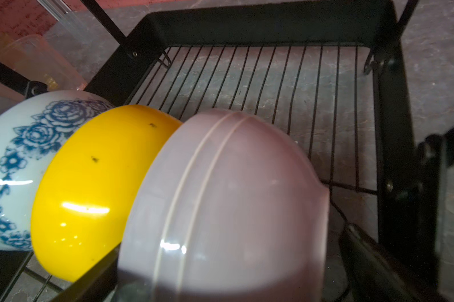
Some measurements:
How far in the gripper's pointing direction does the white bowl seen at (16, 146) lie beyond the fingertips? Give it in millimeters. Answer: Something like 32 mm.
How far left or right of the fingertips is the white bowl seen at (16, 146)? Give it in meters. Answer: Looks like 0.127 m to the left.
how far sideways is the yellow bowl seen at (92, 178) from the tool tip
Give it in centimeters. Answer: From here, 6.8 cm to the left.
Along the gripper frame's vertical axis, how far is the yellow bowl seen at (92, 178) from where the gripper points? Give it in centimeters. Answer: Go 2.7 cm up.
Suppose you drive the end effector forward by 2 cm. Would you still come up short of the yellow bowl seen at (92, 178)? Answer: no
